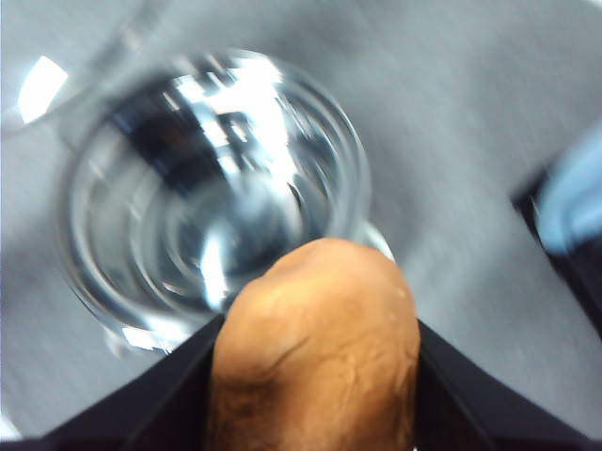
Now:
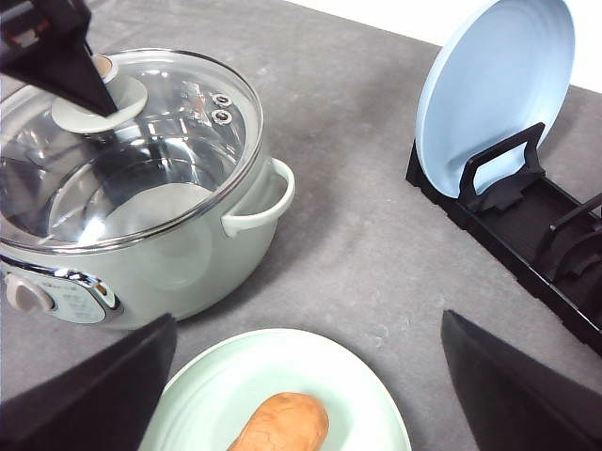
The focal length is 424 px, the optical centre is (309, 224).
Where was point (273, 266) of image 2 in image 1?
hidden
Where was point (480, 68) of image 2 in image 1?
out of view
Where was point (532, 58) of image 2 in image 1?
out of view
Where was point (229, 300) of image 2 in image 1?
hidden
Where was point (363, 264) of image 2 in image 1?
[445, 304]
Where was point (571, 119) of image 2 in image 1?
out of view
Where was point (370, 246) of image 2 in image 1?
[455, 284]
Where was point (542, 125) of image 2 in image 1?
out of view
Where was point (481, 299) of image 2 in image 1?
[562, 365]
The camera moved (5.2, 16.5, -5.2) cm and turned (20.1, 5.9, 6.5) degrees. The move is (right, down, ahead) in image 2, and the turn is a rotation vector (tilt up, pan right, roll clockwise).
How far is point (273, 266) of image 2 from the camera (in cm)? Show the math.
In image 1: hidden, so can't triangulate
Depth by eye ~ 43.0 cm
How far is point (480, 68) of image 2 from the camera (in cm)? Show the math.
In image 1: out of view, so can't triangulate
Depth by eye ~ 40.4 cm
